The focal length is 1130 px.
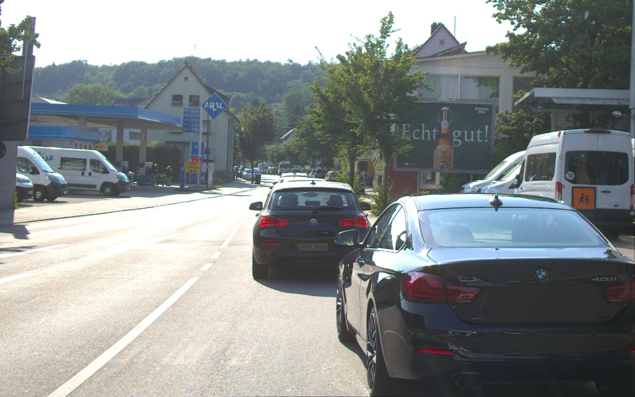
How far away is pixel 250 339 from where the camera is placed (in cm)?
1038

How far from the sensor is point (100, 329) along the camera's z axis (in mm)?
10960

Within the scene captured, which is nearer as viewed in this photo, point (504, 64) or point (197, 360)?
point (197, 360)

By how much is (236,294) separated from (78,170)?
48425 millimetres

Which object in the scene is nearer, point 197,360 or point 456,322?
point 456,322

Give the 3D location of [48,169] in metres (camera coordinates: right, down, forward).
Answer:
(-12.10, -1.12, 51.29)

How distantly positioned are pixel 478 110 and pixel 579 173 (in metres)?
15.8

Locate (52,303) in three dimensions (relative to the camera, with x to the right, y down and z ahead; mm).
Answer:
(-3021, 1246, 13002)

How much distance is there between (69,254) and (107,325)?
1020 centimetres

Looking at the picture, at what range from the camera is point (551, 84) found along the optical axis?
4238 centimetres

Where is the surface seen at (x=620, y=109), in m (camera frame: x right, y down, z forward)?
(11.55, -3.19, 42.87)

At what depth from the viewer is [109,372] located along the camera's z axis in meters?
8.77

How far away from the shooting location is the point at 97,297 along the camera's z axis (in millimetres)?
13920

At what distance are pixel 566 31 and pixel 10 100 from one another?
1969cm

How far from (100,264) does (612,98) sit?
25.8 meters

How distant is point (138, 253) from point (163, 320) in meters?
9.84

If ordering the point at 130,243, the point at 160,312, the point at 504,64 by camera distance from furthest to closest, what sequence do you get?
the point at 504,64 > the point at 130,243 > the point at 160,312

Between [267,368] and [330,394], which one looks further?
[267,368]

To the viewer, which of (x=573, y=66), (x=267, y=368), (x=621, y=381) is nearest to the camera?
(x=621, y=381)

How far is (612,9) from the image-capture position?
40884 millimetres

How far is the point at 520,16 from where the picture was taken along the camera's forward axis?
45.9 m

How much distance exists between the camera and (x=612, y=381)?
6383 mm

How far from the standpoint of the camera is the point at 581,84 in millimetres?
42498
